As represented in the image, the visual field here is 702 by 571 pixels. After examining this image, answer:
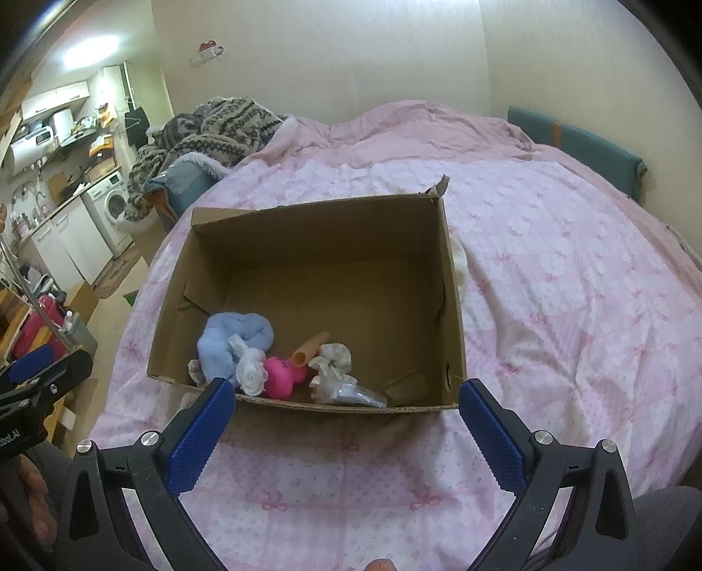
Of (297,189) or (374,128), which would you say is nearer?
(297,189)

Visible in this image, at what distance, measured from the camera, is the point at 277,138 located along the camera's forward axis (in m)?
0.89

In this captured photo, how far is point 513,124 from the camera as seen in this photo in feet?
3.33

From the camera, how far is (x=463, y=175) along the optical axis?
26.14 inches

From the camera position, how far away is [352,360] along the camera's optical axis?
27.8 cm

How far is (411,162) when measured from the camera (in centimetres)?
81.7

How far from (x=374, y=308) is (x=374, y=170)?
659mm

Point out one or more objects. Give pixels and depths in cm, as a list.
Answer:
- light blue plush (226, 332): 27.2 cm
- orange tube (309, 347): 25.9 cm
- open cardboard box (316, 237): 29.4 cm
- pink toy (281, 374): 24.6 cm

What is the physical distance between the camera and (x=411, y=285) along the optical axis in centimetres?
30.4

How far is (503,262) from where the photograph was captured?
0.36 m

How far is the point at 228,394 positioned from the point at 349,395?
12.1 cm

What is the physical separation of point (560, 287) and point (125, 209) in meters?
1.27

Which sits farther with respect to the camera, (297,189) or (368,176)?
(368,176)

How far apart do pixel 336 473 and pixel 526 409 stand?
18.8cm

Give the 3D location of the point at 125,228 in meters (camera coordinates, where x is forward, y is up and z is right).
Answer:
(0.695, 0.275, -0.805)

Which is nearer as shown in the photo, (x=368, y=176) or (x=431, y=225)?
(x=431, y=225)

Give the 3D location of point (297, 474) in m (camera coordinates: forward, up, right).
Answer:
(0.210, -0.155, -0.047)

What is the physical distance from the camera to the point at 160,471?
0.165 ft
